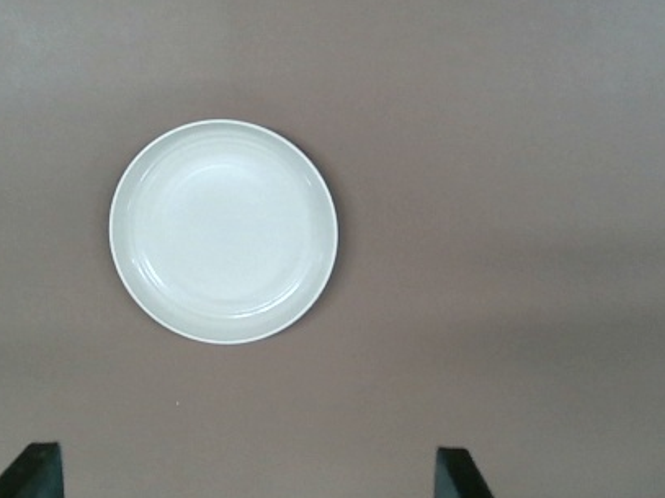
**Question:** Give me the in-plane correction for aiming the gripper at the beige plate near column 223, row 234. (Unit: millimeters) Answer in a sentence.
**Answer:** Pointing the fingers straight at the beige plate calls for a shift of 51 mm left and 10 mm up.

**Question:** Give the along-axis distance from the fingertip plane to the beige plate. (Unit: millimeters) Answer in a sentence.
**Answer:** The remaining forward travel before the fingers are even with the beige plate is 406 mm.

